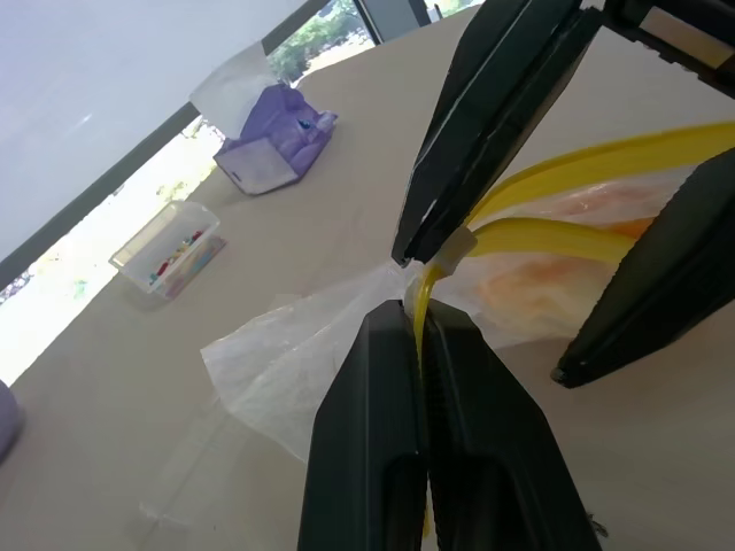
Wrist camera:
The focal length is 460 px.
the point at x=357, y=223 further from lens than the point at x=142, y=145 no
Checking: how far is the point at x=357, y=223 from the point at x=727, y=168 in centimetres? Round it. around 28 cm
From where this photo was taken, how far away is the point at x=169, y=18 in centimetres? Round it. around 76 cm
Along the viewing direction, how far away is the point at x=727, y=168 in centimetres? Round it. around 8 cm
Give the depth of the point at x=315, y=72 relative to the camera. Use centimetres. Round it. around 76 cm
